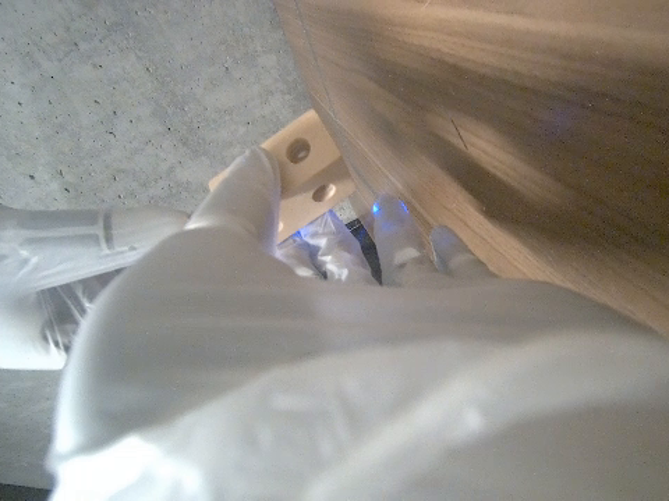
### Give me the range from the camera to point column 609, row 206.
Roughly 4.5 inches

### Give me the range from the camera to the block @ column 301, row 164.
Roughly 5.5 inches

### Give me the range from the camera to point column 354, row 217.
Roughly 36.5 inches

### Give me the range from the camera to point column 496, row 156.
Roughly 6.5 inches

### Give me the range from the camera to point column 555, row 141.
Roughly 4.9 inches

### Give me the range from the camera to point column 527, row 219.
Roughly 6.5 inches

